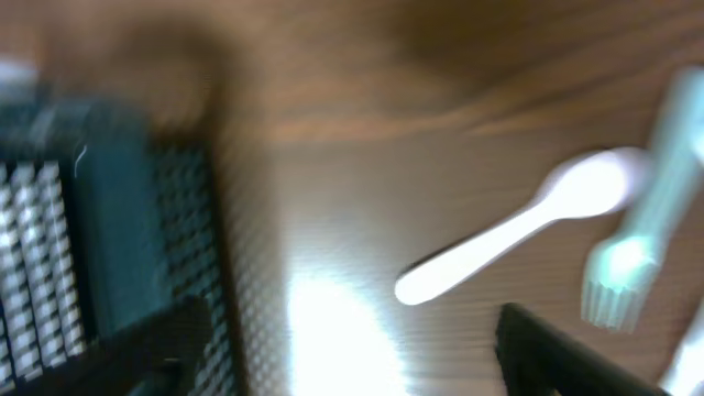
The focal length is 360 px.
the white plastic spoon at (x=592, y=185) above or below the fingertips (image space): Above.
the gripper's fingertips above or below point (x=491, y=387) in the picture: Above.
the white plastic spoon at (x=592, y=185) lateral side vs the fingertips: Right.
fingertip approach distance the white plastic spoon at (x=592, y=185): 0.127 m.
